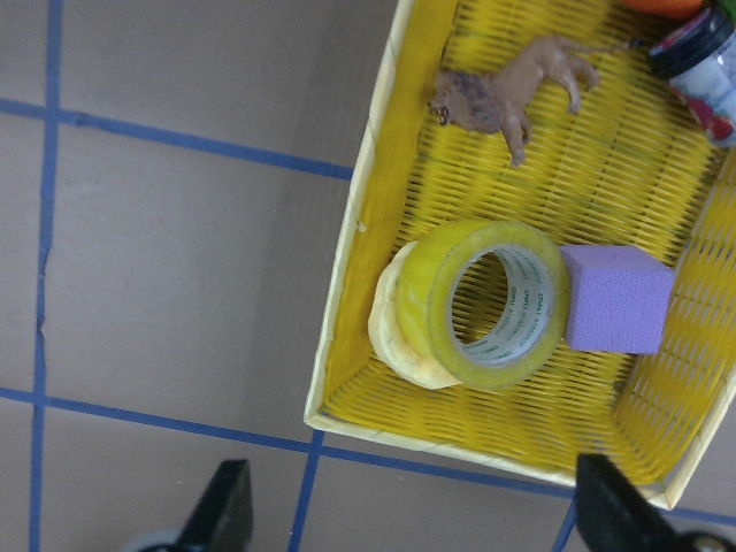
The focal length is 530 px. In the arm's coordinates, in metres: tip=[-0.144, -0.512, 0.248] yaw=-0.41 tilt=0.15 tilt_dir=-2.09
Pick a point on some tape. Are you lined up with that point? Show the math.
Tape: pixel (520, 344)
Going straight down, the gripper lands at: (394, 285)
Gap right in the picture ≈ 0.085 m
Gap up in the picture ≈ -0.040 m
Picture right, in the arm's axes = (cos(yaw), sin(yaw)) = (cos(-0.41), sin(-0.41)) = (0.917, -0.399)
Picture up, in the arm's axes = (-sin(yaw), cos(yaw)) = (0.399, 0.917)
Move = gap right × picture right + gap up × picture up = 0.085 × (0.917, -0.399) + (-0.040) × (0.399, 0.917) = (0.062, -0.071) m
New position = tip + move = (-0.144, -0.512) + (0.062, -0.071) = (-0.082, -0.583) m
Distance to move = √(0.062² + (-0.071)²) = 0.094 m
Lined up (within 0.02 m)? 0.094 ≥ 0.02, so no
